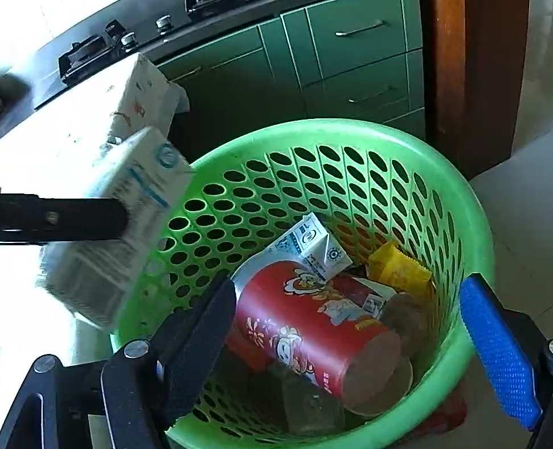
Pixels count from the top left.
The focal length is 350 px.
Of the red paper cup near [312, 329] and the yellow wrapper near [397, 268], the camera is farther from the yellow wrapper.
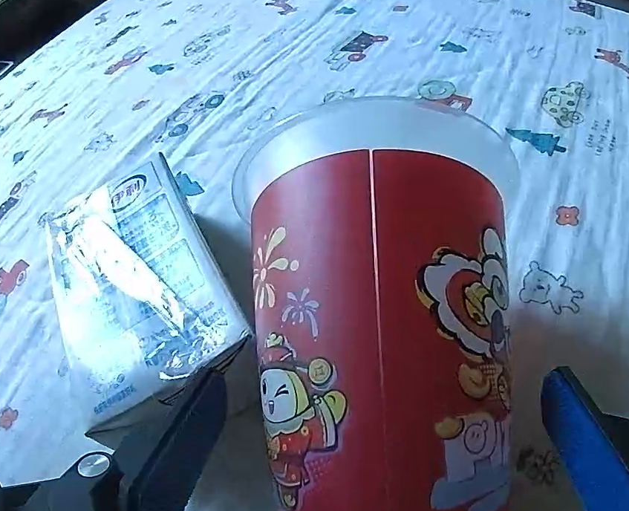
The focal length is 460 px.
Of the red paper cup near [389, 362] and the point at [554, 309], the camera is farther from the point at [554, 309].
